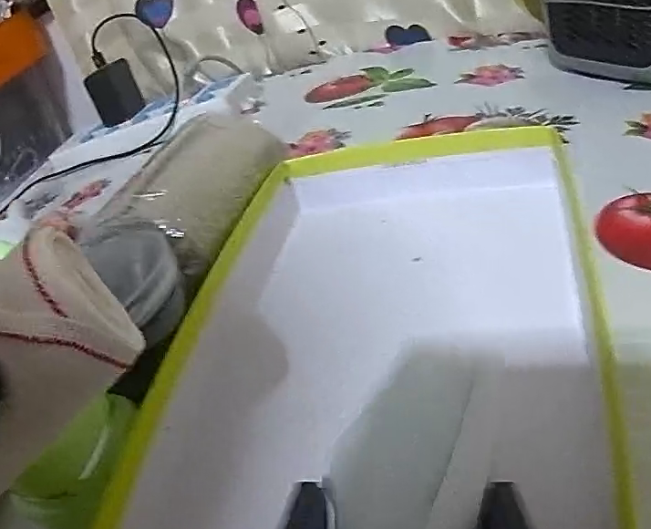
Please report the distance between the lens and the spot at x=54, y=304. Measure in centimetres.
11.5 centimetres
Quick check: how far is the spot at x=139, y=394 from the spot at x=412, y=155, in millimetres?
184 millimetres
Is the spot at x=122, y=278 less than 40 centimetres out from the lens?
Yes
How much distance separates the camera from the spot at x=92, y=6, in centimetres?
62.7 centimetres
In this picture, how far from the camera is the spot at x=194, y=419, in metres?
0.207 metres
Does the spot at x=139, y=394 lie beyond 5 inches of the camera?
Yes
